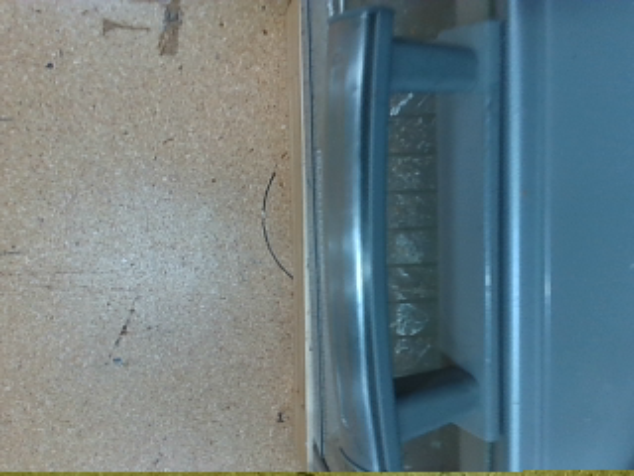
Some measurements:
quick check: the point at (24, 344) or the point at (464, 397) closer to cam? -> point at (464, 397)
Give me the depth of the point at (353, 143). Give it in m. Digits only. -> 0.162
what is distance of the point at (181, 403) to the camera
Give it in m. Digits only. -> 0.422
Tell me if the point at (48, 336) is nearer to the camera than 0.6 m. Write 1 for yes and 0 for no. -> 1
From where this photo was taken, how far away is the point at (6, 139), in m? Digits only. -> 0.379
